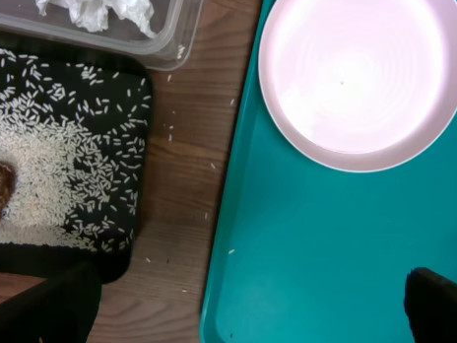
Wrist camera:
Question: how far left-right is the small white bowl at pixel (365, 46) relative to the hand
Report lengths in centimeters. Answer in JSON. Use signs: + is left.
Answer: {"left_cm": -10.1}

Question: My hand camera: how far up or down to the white napkin at pixel (90, 11) from my aim (centimeters)? Answer in JSON. Positive means down.
Answer: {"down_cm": -7.2}

Question: Say whether I should move up or down, in my camera's view, to point at the small white bowl at pixel (365, 46). Answer in JSON.
Answer: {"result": "up"}

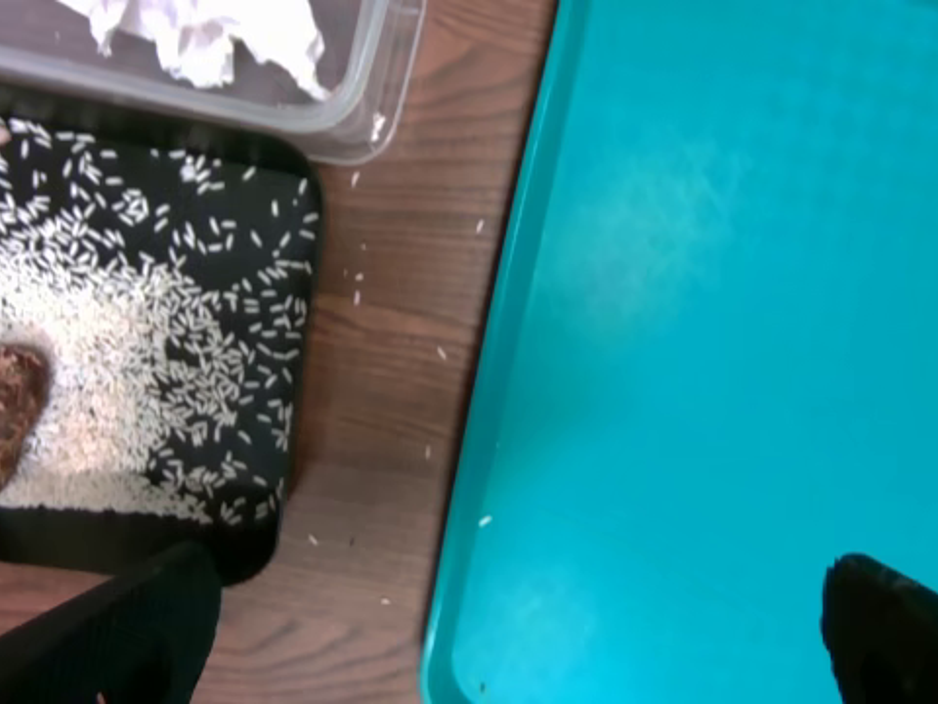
Question: how far left-right is the white napkin at pixel (202, 55) relative to the hand
Report lengths in centimeters. Answer in JSON. Positive means left.
Answer: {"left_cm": 12.4}

Question: My hand camera: how far up or down to the white napkin at pixel (202, 55) from my aim (centimeters)? Answer in JSON. Count down as positive.
Answer: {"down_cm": -6.9}

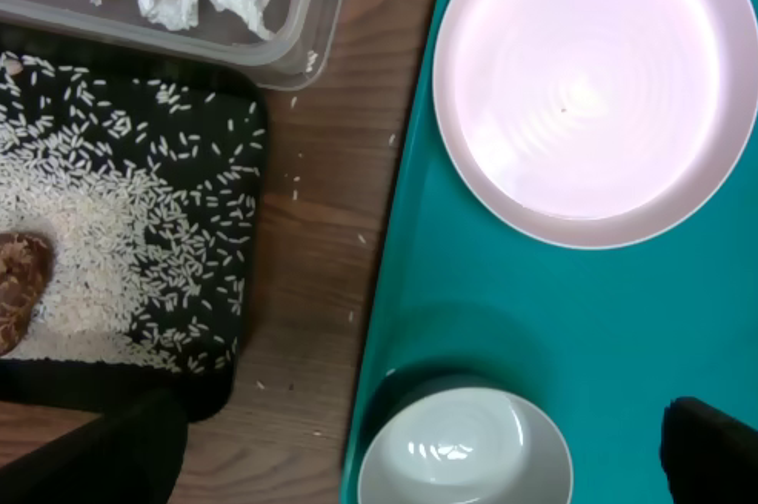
Question: how far left-right is the small white bowl at pixel (466, 452) relative to the hand
Report lengths in centimeters. Answer in JSON. Positive means left.
Answer: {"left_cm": -2.7}

Question: My hand camera: how far up or down to the small white bowl at pixel (466, 452) from my aim (centimeters)? Answer in JSON. Count down as positive.
Answer: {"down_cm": 19.2}

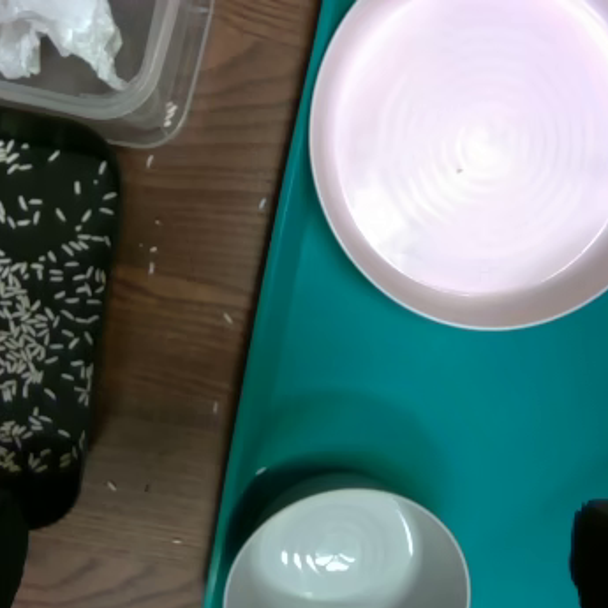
Question: how far left-right is the small white bowl at pixel (353, 564) relative to the hand
Report lengths in centimeters. Answer in JSON. Use signs: + is left.
Answer: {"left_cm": -3.0}

Question: My hand camera: how far up or down to the small white bowl at pixel (353, 564) from my aim (centimeters)? Answer in JSON. Use signs: + is down.
Answer: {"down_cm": 19.3}

